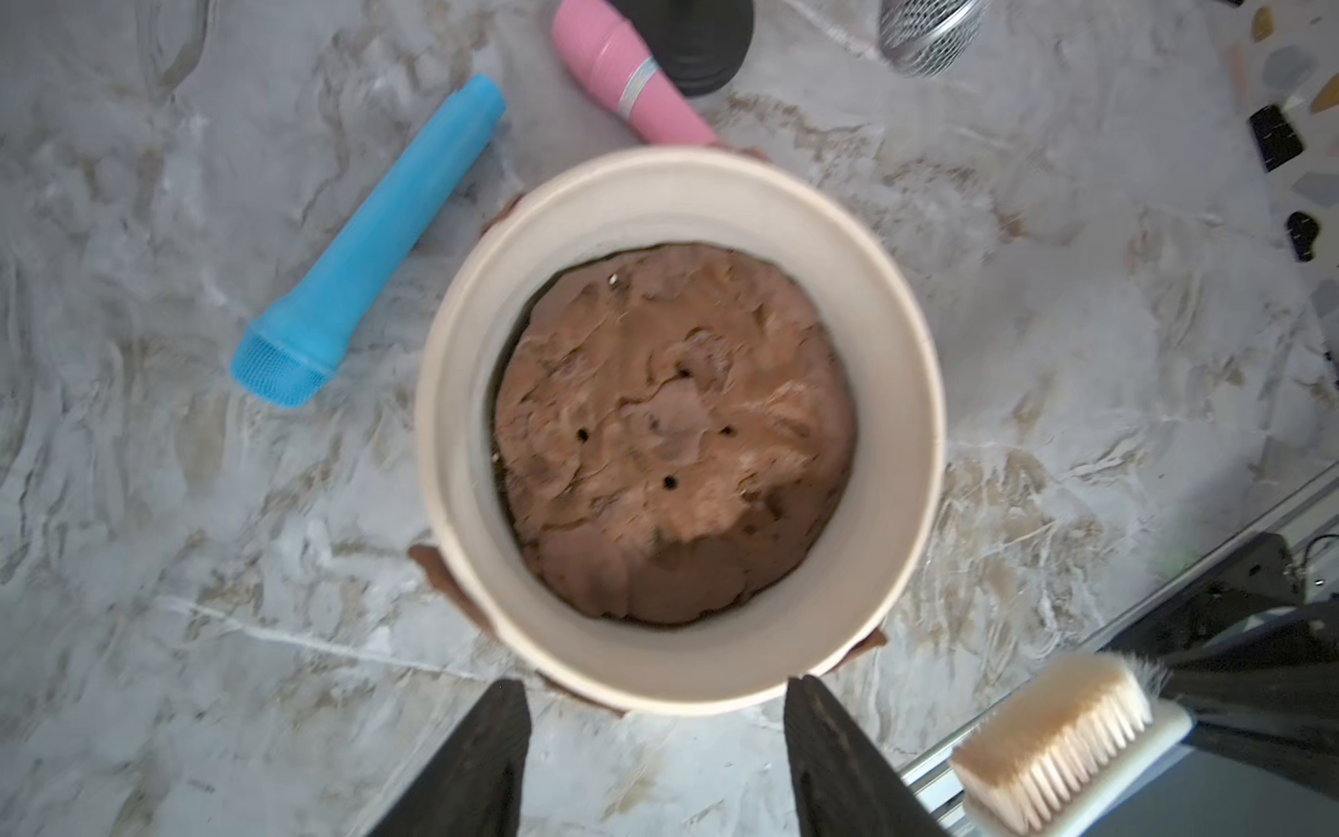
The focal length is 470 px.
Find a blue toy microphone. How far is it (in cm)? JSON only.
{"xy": [295, 344], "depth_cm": 26.7}
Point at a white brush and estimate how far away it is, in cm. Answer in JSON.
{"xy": [1071, 739], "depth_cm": 17.9}
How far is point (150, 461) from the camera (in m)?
0.29
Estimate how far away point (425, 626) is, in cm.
31.9
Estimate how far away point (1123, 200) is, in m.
0.41
